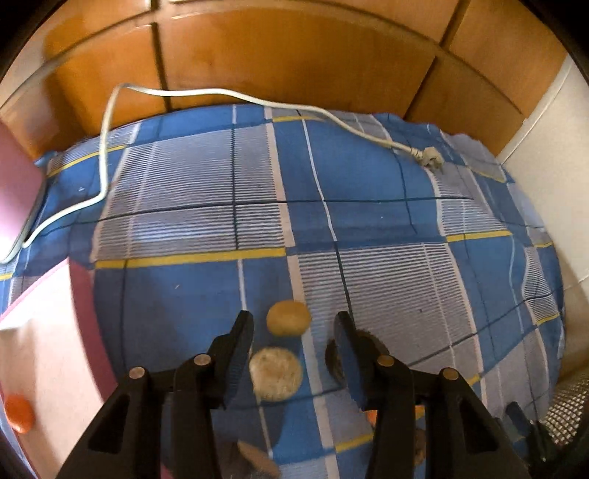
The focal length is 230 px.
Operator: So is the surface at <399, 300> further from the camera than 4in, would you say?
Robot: yes
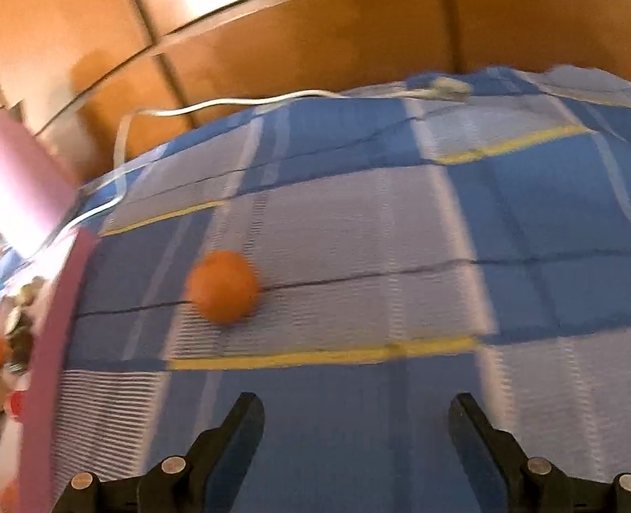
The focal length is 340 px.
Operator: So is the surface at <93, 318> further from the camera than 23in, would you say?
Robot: no
